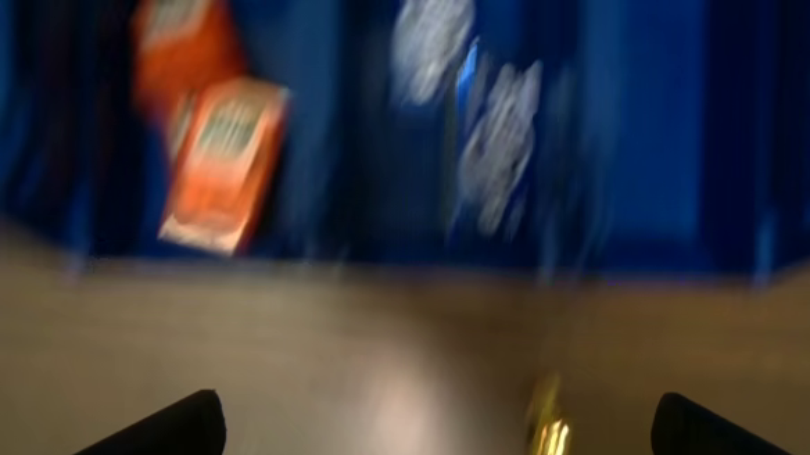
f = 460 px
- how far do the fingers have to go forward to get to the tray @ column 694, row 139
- about 17.1 cm
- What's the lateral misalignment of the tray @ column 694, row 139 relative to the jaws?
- right 13.2 cm
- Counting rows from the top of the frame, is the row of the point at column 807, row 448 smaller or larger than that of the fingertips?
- larger
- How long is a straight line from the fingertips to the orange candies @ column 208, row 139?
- about 15.6 cm
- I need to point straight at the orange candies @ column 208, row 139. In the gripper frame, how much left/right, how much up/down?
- left 10.1 cm and up 2.6 cm
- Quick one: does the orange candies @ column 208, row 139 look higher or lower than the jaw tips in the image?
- higher
